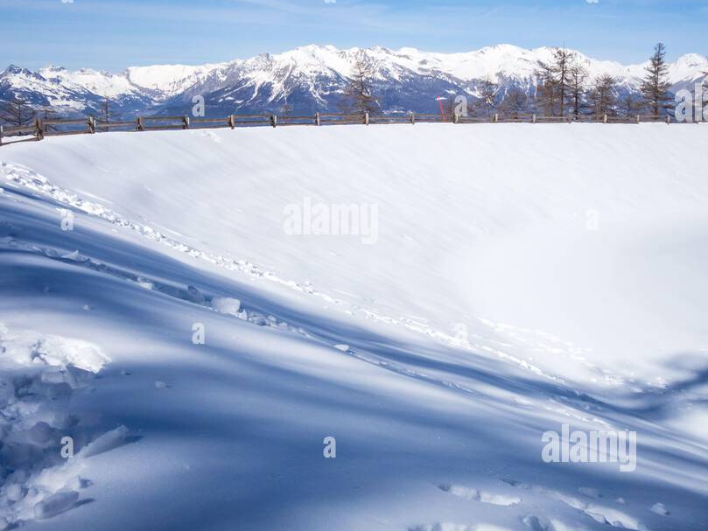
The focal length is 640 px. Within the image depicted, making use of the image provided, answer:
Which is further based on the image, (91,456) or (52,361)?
(52,361)

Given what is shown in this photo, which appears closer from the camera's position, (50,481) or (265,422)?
(50,481)

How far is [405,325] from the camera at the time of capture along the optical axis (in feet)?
48.0

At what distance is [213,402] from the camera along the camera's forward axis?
524cm

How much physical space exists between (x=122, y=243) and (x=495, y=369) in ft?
25.7

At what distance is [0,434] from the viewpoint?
14.5 feet

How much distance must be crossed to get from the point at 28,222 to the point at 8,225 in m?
0.88

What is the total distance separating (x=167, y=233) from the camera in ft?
57.9

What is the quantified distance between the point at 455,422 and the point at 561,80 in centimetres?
7459

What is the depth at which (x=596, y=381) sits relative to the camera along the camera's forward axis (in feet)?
45.2

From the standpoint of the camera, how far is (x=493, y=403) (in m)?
8.32

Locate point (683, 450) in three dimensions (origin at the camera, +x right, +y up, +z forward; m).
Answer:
(4.67, -2.64, 9.27)

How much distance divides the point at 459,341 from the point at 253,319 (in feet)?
21.9

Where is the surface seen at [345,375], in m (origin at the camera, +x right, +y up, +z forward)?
(-0.10, -1.25, 7.24)

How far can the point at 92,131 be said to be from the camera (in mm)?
32142

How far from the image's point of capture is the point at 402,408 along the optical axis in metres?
6.39

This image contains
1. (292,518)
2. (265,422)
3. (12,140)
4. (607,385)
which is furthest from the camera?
(12,140)

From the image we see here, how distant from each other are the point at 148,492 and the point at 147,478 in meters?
0.16

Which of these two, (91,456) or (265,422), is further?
(265,422)

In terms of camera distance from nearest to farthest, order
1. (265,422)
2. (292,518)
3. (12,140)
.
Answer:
(292,518), (265,422), (12,140)

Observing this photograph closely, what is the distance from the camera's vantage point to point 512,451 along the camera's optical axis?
5.86 m

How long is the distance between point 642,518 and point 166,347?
441cm

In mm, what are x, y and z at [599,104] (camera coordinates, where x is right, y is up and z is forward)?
(29541, 19375, 77844)
